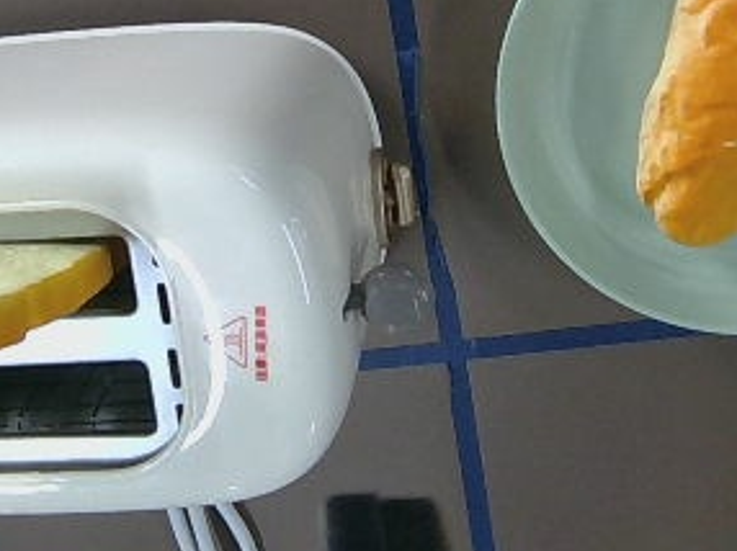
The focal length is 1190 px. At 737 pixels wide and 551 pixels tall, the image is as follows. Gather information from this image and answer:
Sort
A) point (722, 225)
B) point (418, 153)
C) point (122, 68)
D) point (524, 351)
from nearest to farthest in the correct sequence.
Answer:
point (122, 68), point (722, 225), point (418, 153), point (524, 351)

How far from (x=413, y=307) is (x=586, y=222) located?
0.281 ft

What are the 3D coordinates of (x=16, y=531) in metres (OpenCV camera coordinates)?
(-0.175, 0.126, 0.601)

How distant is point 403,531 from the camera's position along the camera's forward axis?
15.0 cm

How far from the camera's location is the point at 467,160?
0.502 metres

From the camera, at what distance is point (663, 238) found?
1.641ft

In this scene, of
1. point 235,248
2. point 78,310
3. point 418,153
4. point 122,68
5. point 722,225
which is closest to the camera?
point 235,248

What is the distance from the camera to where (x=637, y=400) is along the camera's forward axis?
541 millimetres

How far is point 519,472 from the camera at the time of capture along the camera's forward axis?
1.841 feet

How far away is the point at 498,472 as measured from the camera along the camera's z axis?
0.562 metres

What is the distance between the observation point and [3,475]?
38.9cm

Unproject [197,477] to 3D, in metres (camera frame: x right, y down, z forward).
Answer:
(-0.054, 0.063, 0.381)

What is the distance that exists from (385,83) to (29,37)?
15.2 cm

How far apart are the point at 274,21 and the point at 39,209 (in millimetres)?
169

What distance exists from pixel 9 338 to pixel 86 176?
6.0 centimetres

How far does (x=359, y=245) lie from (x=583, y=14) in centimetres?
14.5

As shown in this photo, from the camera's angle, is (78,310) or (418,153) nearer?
(78,310)

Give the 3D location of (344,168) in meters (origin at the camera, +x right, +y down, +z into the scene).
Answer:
(-0.008, -0.036, 0.405)

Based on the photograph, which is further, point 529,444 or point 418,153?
point 529,444

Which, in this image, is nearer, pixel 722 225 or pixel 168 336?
pixel 168 336

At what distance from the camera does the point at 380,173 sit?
0.446 metres

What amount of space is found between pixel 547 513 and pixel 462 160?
0.575ft

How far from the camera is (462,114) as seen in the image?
1.622 feet
